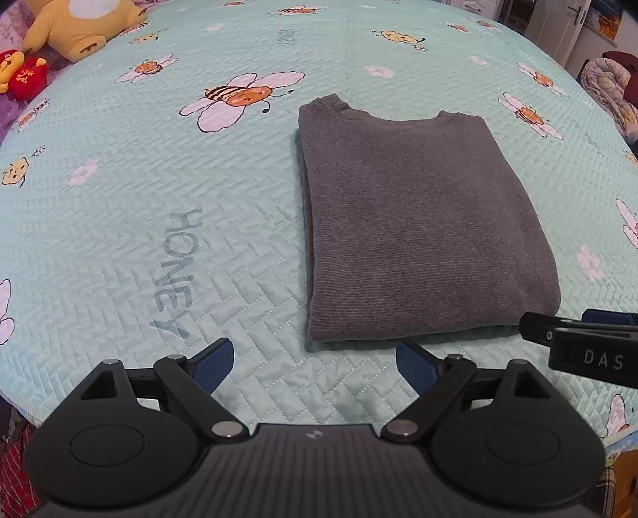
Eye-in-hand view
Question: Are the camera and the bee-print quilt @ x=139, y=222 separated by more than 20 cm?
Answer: yep

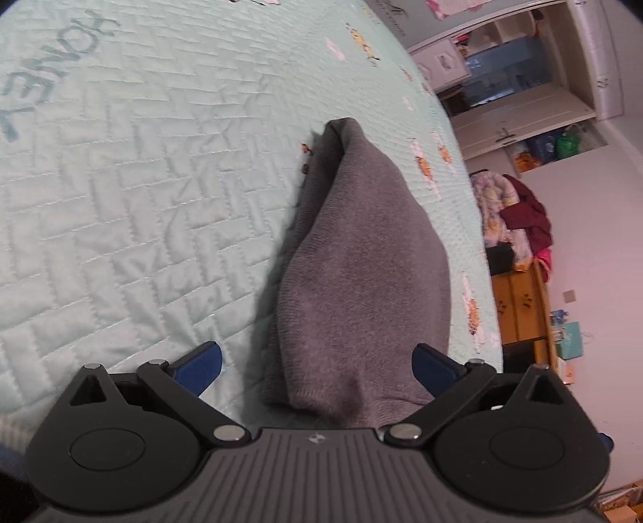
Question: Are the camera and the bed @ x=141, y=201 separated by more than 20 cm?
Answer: nope

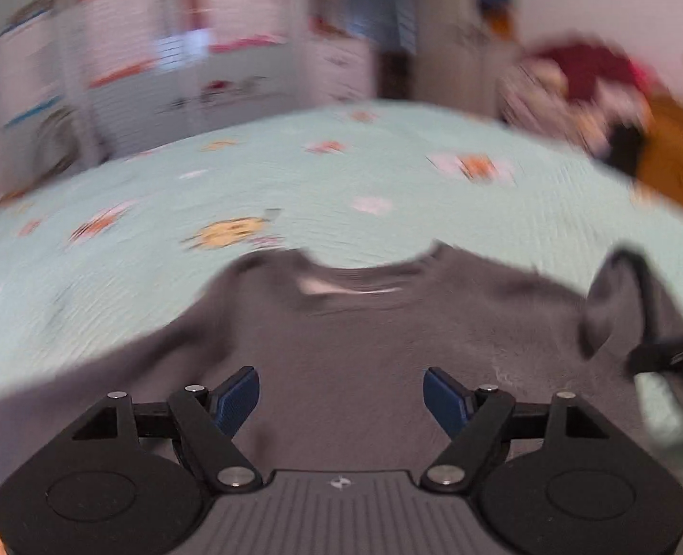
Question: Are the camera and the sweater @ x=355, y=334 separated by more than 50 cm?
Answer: nope

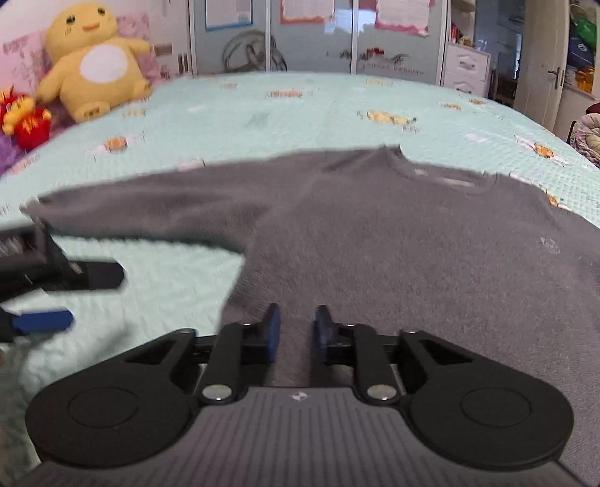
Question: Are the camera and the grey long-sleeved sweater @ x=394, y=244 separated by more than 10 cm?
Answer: yep

